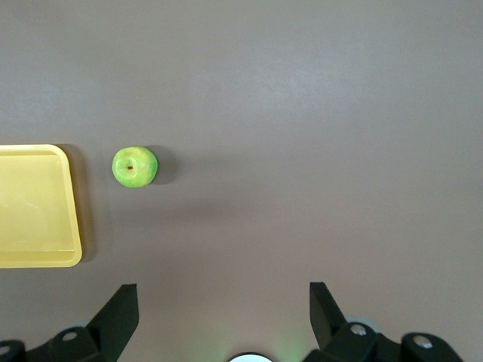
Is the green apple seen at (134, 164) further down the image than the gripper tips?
No
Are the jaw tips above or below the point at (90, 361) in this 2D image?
Above
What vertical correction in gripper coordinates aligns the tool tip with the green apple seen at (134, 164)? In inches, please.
Up: 2.0 in
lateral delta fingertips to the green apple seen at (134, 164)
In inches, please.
Left: 7.3 in
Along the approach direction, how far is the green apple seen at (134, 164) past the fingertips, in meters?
Around 0.380 m
